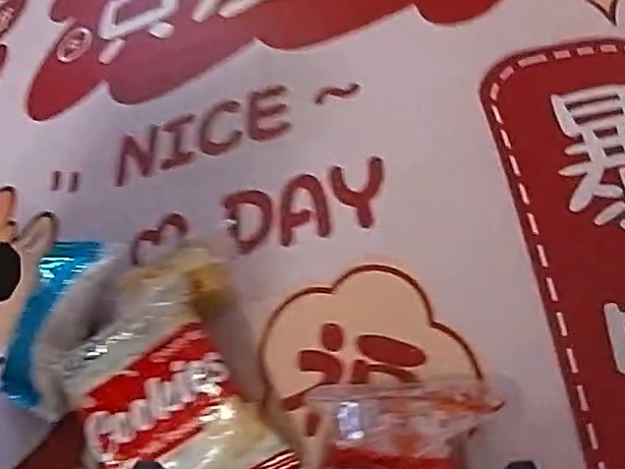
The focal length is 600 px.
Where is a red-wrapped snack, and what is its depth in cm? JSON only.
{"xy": [396, 458], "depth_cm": 16.0}
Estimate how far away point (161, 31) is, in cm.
30.6
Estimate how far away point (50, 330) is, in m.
0.218
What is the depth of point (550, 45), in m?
0.231
